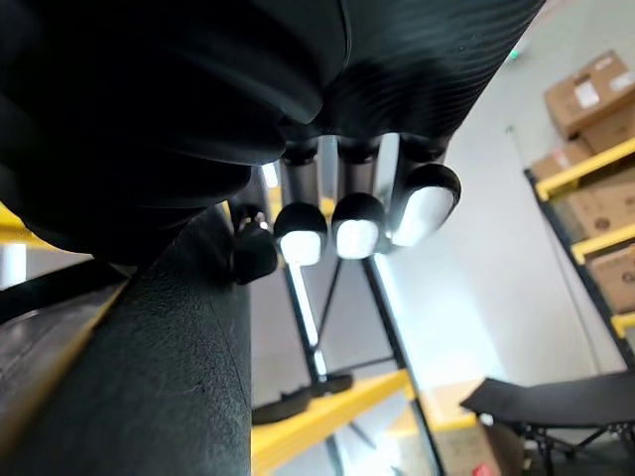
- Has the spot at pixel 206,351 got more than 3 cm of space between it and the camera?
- Yes
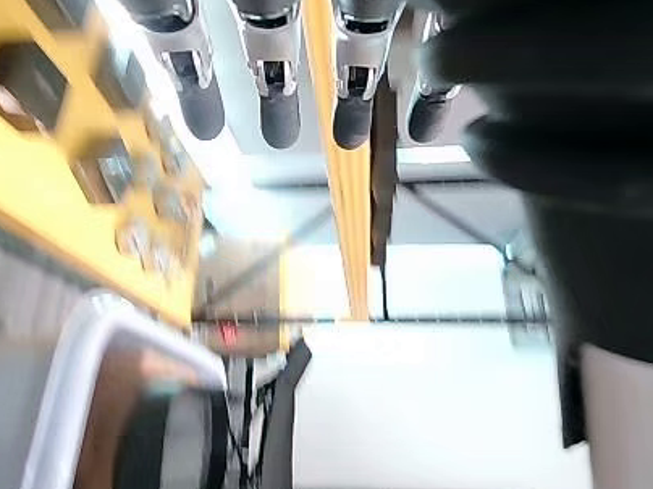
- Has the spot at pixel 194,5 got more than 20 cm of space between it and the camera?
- No
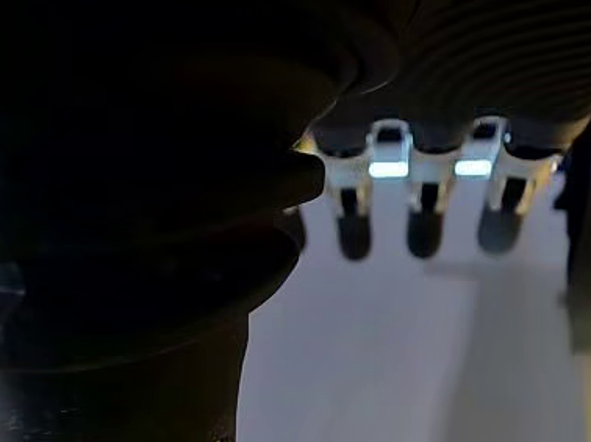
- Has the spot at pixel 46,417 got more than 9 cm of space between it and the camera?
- No
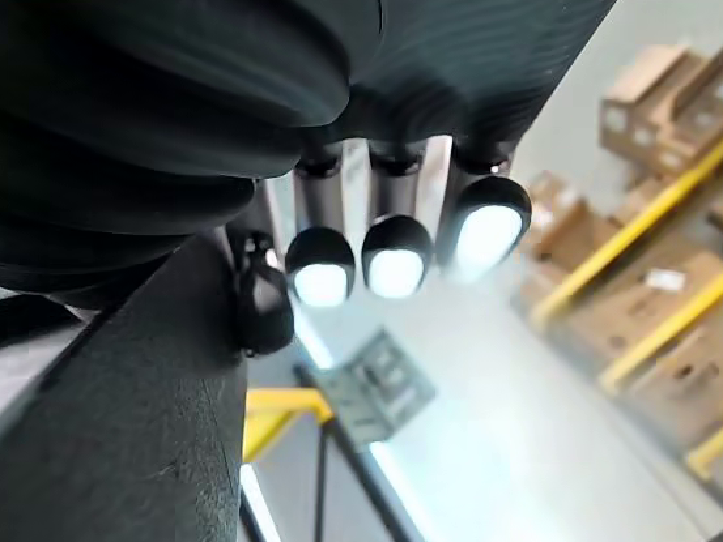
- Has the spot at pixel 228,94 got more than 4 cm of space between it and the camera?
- Yes
